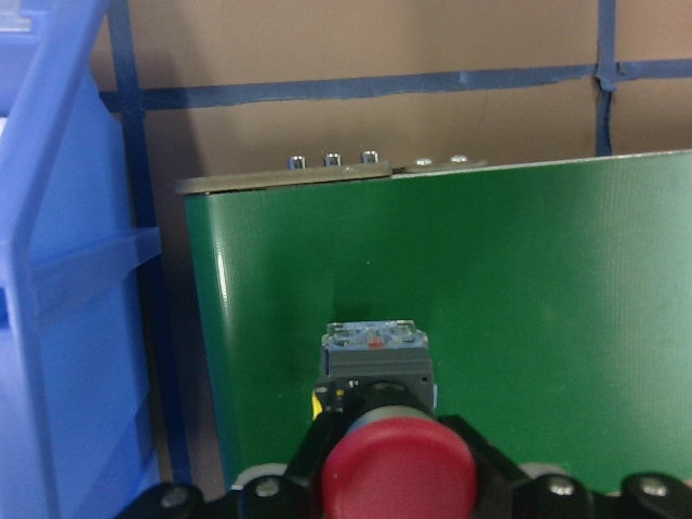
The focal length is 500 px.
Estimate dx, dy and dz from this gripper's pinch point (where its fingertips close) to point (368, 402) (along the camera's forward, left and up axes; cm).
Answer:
(-1.6, 0.7, 1.7)

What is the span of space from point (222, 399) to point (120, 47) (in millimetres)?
171

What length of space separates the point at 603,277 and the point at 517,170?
0.06m

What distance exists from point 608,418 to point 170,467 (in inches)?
8.65

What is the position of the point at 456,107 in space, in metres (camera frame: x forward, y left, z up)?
(0.261, -0.056, 0.080)

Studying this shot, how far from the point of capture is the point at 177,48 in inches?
9.44

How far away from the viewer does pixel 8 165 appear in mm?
128

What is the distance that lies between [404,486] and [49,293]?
10.7 centimetres

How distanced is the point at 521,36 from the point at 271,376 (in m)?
0.21

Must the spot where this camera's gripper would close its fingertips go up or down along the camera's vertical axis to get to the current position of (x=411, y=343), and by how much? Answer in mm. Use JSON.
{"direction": "up", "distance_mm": 30}

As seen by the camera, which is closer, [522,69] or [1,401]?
[1,401]

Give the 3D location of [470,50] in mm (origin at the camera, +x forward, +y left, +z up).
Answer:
(257, -63, 109)

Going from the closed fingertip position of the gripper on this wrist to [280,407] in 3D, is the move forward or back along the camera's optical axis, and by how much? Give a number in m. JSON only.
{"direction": "forward", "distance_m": 0.037}

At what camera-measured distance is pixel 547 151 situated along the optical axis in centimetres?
27.1

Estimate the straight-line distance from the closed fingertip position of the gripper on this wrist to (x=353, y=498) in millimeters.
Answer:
40

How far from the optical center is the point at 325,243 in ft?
0.62

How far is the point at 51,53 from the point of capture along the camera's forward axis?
15.7 centimetres

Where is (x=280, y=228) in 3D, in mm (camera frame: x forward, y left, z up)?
(186, 25, 12)

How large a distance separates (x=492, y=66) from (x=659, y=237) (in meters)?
0.12

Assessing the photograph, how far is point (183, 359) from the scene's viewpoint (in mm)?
263

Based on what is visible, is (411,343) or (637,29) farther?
(637,29)

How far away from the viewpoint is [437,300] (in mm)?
199

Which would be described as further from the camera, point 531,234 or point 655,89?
point 655,89

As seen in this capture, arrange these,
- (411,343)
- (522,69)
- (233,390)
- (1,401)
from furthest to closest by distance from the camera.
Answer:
1. (522,69)
2. (233,390)
3. (411,343)
4. (1,401)

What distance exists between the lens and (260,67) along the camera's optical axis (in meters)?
0.25

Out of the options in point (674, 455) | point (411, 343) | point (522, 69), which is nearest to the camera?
point (411, 343)

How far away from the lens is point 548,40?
26.2 cm
